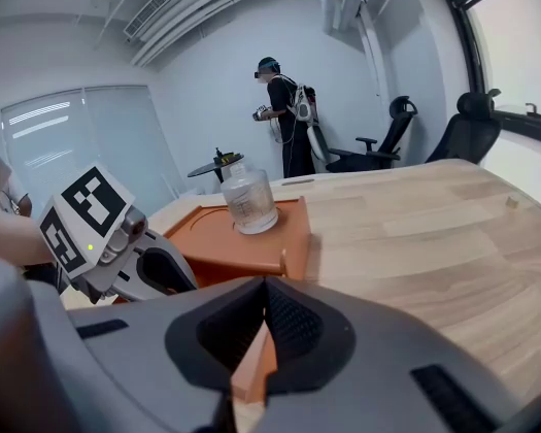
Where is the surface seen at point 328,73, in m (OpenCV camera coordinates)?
(0.680, -1.597, 1.299)

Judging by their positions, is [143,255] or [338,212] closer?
[143,255]

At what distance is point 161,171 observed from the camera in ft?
6.794

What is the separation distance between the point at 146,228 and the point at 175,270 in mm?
65

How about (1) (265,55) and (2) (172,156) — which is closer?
(1) (265,55)

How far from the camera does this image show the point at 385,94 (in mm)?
971

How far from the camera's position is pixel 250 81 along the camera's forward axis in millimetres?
1523

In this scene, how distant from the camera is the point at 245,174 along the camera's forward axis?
0.200m

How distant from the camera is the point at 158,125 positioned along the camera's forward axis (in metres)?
1.911

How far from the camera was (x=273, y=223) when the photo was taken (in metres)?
0.227

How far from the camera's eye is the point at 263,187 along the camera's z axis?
0.666 ft

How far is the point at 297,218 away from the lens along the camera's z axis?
0.214 m

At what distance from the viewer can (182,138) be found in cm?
207.7

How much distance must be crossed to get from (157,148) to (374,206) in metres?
2.783

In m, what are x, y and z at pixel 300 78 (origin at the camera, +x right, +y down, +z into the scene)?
(0.366, -1.583, 1.401)

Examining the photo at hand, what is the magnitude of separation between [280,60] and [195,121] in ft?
4.757

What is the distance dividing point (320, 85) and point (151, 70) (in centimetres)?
271.5

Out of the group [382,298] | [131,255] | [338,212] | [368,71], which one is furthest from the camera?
[368,71]

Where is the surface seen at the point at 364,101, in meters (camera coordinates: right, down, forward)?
(1.097, -1.284, 1.360)

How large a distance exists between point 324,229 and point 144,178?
2.508 m

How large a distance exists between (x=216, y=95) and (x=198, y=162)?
105.8 centimetres

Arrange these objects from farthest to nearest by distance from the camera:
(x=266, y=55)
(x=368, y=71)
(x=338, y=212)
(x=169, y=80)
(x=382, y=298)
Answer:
(x=169, y=80)
(x=266, y=55)
(x=368, y=71)
(x=338, y=212)
(x=382, y=298)

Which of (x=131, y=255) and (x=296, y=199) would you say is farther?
(x=296, y=199)
